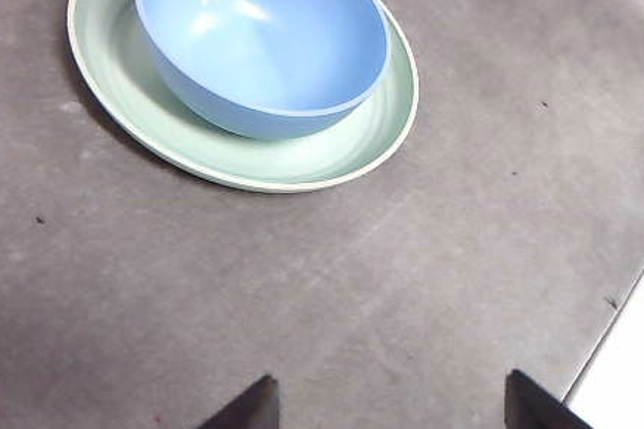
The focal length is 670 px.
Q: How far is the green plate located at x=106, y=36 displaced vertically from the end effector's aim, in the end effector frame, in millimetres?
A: Up by 43 mm.
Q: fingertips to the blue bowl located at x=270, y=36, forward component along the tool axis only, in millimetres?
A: Around 337 mm.
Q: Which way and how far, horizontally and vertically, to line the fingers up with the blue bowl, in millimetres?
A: Left by 80 mm / up by 39 mm.
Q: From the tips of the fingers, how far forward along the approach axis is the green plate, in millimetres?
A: Around 278 mm.
